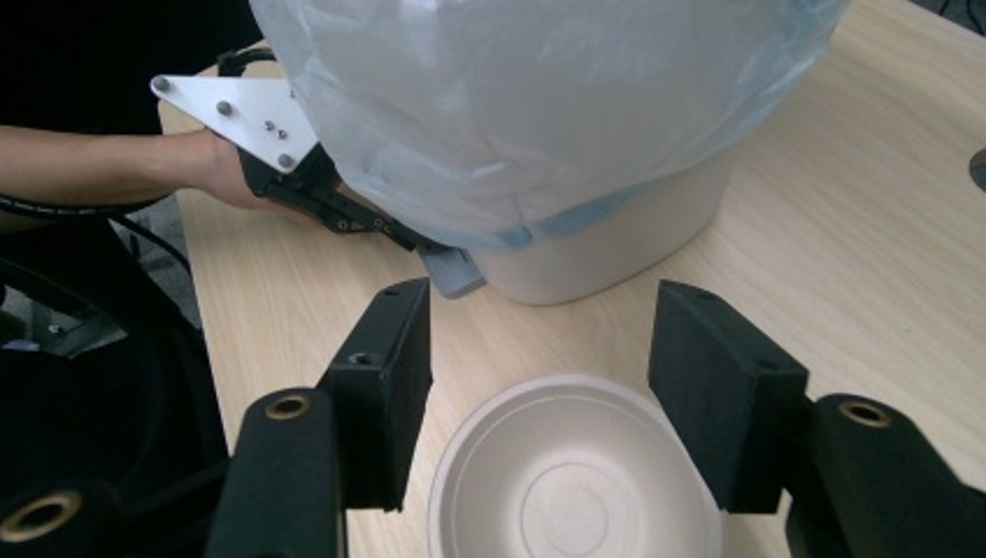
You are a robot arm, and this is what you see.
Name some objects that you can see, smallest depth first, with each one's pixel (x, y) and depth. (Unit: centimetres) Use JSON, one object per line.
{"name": "white plastic bag", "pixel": [473, 124], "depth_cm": 16.0}
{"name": "white trash bin", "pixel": [649, 226], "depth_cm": 28.1}
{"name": "white paper bowl", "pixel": [556, 466], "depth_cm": 28.1}

